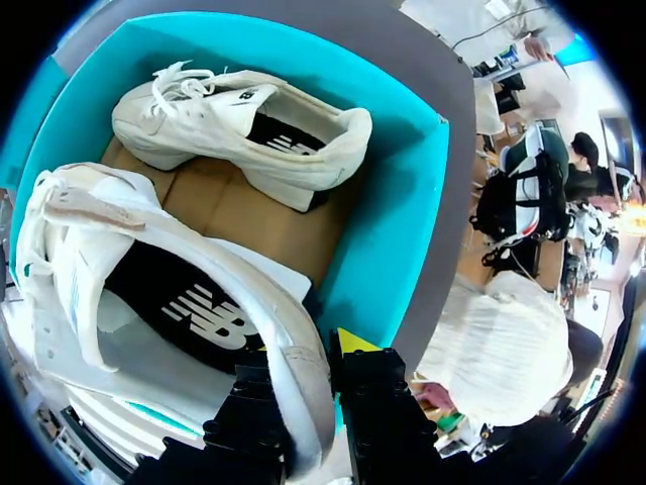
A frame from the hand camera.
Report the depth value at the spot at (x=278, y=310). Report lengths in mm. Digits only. 80
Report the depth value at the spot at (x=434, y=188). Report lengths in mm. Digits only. 133
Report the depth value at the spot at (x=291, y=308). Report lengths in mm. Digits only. 86
